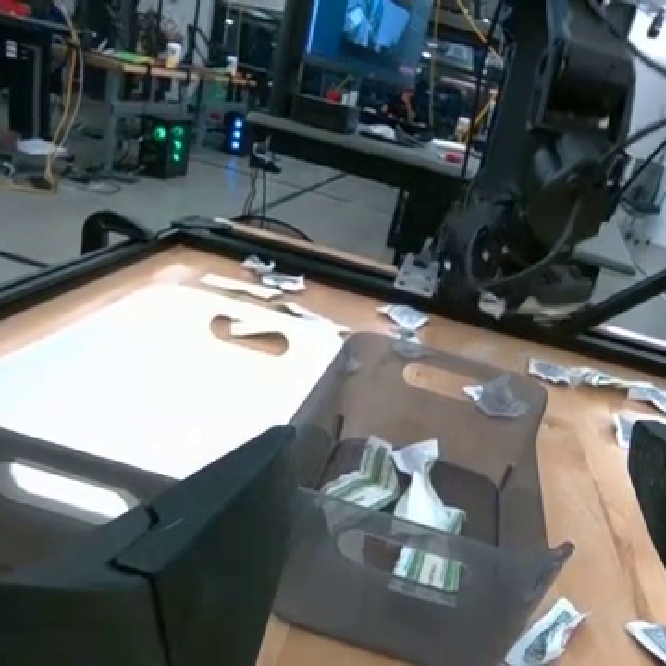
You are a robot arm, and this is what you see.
What's the planar correction from the current tool axis to the thin white packet at (557, 618)? Use a full sentence. -> For the TCP to aim directly at the thin white packet at (557, 618), the required in-plane correction is 69 mm to the right and 187 mm down.
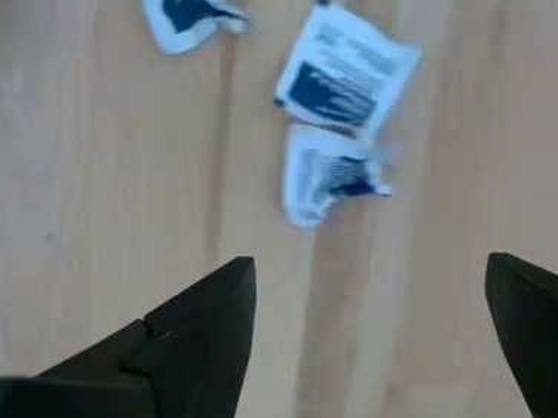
What's the planar correction from the current tool axis to the small white packet at (187, 9)? Use a full sentence. -> For the TCP to aim directly at the small white packet at (187, 9), the required in-plane correction is 61 mm to the left and 57 mm up.
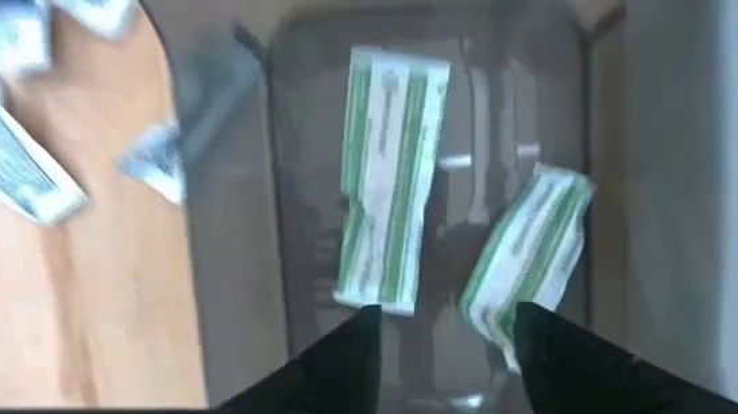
What's the planar correction from the current tool axis to the white printed paper packet at (398, 82)? Use a full sentence. -> For the TCP to aim directly at the white printed paper packet at (398, 82), the required in-plane correction is 13 mm to the left and 55 mm up.
